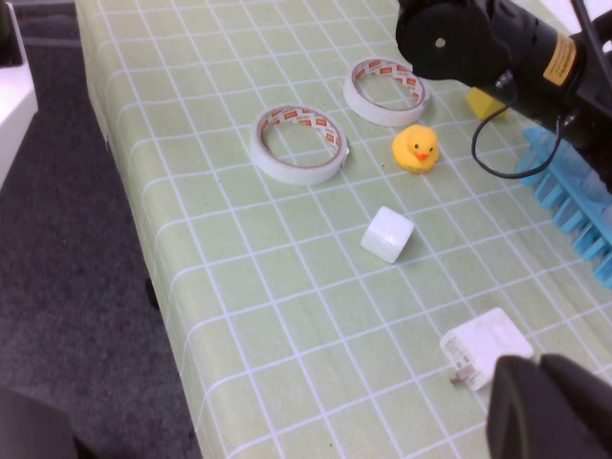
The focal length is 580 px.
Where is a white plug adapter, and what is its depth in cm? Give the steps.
Position in the image: (483, 348)
Opposite edges: (453, 367), (516, 327)
Apparent span = sqrt((516 - 453)^2 + (367 - 327)^2) = 75 px
Physical span ≈ 6.1 cm
Distance from the camera = focal length * physical span / apparent span = 580 * 6.1 / 75 = 47.2 cm
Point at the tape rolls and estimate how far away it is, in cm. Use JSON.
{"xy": [297, 143], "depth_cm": 57.9}
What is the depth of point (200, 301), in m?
0.458
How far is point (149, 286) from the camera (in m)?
1.321
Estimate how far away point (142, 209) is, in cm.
52.3
